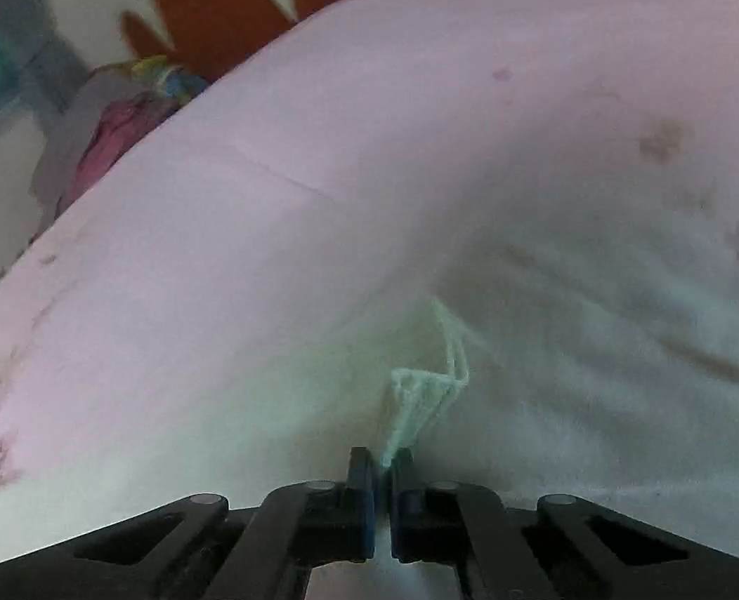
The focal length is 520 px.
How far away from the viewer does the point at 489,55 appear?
0.31 meters

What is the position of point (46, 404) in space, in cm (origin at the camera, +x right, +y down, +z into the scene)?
(-18.6, 5.7, 25.4)

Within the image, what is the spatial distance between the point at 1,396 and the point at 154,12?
4.526 feet

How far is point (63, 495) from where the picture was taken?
195 millimetres

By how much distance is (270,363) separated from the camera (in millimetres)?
197

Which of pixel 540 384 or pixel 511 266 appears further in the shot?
pixel 511 266

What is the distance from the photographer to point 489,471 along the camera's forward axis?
13.2cm

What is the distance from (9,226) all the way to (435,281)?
1.87m

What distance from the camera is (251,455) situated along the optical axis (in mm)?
168

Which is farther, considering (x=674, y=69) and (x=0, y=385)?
(x=0, y=385)

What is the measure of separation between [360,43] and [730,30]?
316 mm

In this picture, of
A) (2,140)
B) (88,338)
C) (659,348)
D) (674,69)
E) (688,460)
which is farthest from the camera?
(2,140)

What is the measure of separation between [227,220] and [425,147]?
0.400 feet

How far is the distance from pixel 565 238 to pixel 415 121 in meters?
0.14

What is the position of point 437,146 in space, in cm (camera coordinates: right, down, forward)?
(3.4, -7.8, 25.5)

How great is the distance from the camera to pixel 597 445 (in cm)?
12.4

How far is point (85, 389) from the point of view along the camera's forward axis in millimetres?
243

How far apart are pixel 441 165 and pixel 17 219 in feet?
6.00

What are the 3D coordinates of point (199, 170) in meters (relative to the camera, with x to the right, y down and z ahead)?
(-0.131, -0.101, 0.380)

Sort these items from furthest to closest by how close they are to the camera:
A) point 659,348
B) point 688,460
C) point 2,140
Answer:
point 2,140, point 659,348, point 688,460

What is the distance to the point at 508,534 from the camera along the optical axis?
0.243ft

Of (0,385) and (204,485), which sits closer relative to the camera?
(204,485)

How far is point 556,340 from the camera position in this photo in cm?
15.1
